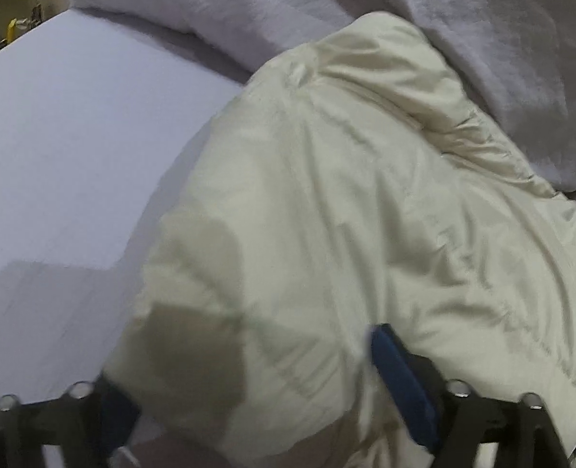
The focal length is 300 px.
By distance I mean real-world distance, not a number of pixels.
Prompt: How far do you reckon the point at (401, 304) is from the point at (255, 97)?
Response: In the real scene, the point at (401, 304) and the point at (255, 97) are separated by 4.4 in, point to point.

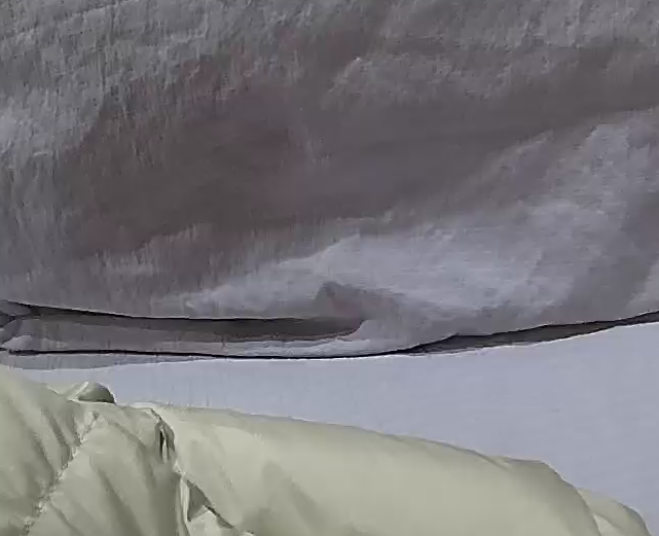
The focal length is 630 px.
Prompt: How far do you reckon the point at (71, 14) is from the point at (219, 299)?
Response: In the real scene, the point at (71, 14) and the point at (219, 299) are separated by 5.3 in, point to point.

